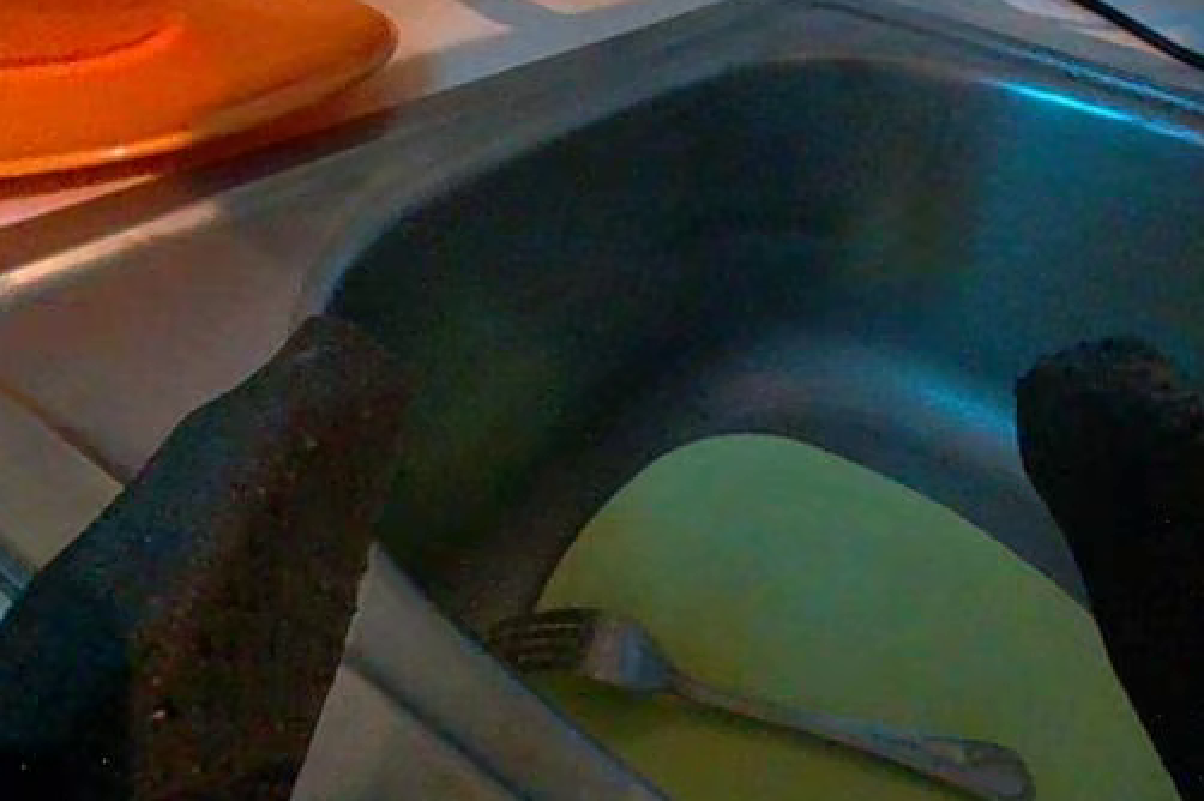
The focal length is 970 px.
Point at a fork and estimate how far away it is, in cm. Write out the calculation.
Pixel: (749, 696)
Opposite edges: (508, 624), (1031, 775)
Size in pixels = √((1031 − 508)² + (775 − 624)²) = 544 px
Real size ≈ 17.1 cm
Distance = focal length × real size / size in pixels = 970 × 17.1 / 544 = 30.5 cm
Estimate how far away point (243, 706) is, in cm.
6.6
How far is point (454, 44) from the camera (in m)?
0.35
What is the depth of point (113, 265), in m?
0.20
